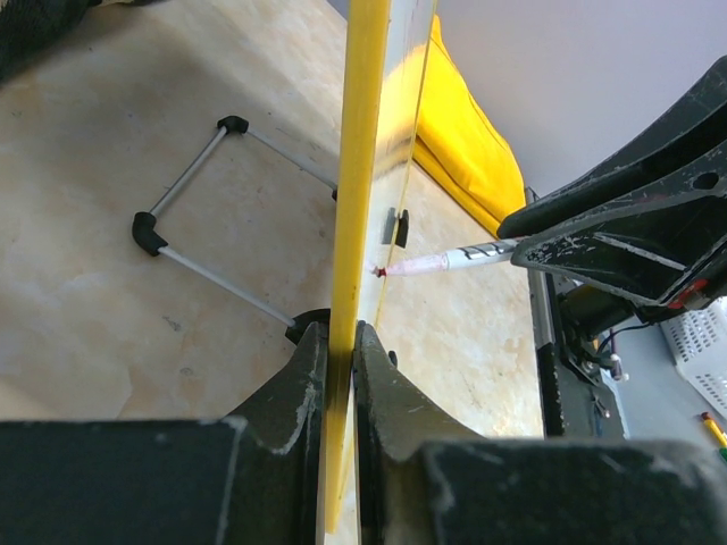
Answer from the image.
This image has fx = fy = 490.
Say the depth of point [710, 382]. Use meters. 0.869 m.
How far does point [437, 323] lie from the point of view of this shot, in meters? 0.414 m.
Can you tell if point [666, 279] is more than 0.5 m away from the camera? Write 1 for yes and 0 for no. 0
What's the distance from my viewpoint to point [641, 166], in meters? 0.221 m.
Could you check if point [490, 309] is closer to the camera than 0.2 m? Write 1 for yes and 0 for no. 0
